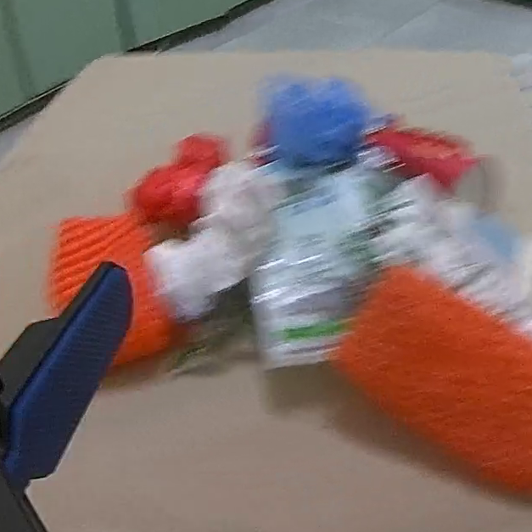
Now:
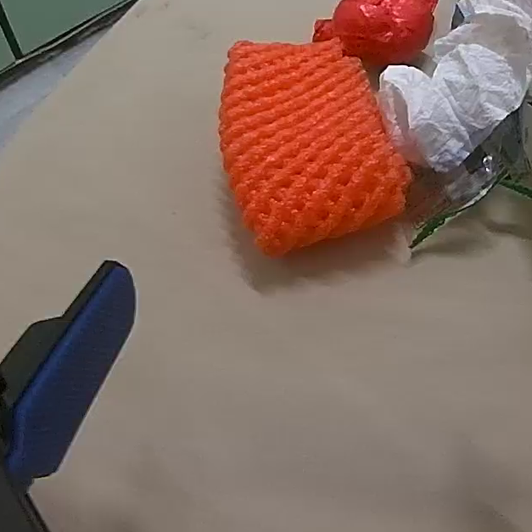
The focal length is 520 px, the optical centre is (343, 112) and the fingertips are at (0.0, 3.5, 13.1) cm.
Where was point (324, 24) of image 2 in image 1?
[134, 193]
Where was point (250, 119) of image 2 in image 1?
[67, 280]
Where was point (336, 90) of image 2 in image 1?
[125, 259]
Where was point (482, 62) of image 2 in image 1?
[214, 245]
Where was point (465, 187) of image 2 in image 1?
[212, 329]
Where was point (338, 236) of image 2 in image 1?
[121, 362]
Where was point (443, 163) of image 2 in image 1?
[182, 318]
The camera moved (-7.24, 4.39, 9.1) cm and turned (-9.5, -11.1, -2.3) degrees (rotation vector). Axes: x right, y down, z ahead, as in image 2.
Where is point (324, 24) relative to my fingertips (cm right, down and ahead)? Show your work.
In image 1: (134, 193)
Lens distortion: too large to triangulate
Depth: about 29.6 cm
Right of the camera = (x - centre x) * depth / focal length = (324 - 343) * 29.6 / 520 = -1.1 cm
Down from the camera = (y - centre y) * depth / focal length = (24 - 112) * 29.6 / 520 = -5.0 cm
From the fingertips = (right, down, depth) - fingertips = (-1.1, -5.0, 29.6) - (0.0, 3.5, 13.1) = (-1.1, -8.5, 16.5) cm
Between the fingers? no
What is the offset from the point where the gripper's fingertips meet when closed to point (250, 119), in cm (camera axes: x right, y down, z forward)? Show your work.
In image 1: (67, 280)
Lens distortion: too large to triangulate
Depth: about 20.8 cm
Right of the camera = (x - centre x) * depth / focal length = (250 - 343) * 20.8 / 520 = -3.7 cm
Down from the camera = (y - centre y) * depth / focal length = (119 - 112) * 20.8 / 520 = 0.3 cm
From the fingertips = (right, down, depth) - fingertips = (-3.7, 0.3, 20.8) - (0.0, 3.5, 13.1) = (-3.7, -3.2, 7.7) cm
Between the fingers? no
